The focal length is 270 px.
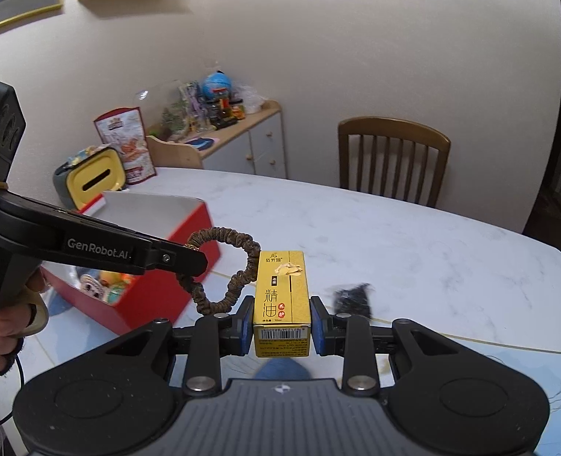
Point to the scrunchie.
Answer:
(225,270)

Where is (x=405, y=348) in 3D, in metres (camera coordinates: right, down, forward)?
(0.037, 0.035, 0.069)

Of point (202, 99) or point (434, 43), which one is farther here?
point (202, 99)

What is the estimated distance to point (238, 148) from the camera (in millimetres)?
935

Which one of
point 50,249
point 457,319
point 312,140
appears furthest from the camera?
point 312,140

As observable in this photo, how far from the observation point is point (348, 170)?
3.616 ft

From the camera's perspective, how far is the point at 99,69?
649 mm

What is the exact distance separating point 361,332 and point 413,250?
15.43 inches

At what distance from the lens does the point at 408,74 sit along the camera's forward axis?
0.864 m

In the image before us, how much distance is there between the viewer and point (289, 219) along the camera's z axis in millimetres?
519

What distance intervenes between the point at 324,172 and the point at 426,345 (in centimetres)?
126.8

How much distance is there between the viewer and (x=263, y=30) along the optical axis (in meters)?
0.974

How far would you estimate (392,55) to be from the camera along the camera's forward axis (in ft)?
2.782

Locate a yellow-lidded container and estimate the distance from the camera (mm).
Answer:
[91, 179], 594 mm

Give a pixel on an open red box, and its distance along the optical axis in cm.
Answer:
(168, 291), 33.1 cm

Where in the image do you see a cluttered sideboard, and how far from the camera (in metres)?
[244,138], 0.957 metres

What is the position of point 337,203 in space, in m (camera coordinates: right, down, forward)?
(0.114, -0.049, 0.547)

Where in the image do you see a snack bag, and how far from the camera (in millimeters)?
(125, 146), 669 millimeters

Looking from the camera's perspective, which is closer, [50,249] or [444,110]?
[50,249]

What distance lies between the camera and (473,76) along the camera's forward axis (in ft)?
2.422

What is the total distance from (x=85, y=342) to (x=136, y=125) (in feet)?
1.879

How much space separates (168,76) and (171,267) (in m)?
1.108

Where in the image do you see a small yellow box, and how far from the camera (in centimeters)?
[282, 296], 13.6 centimeters
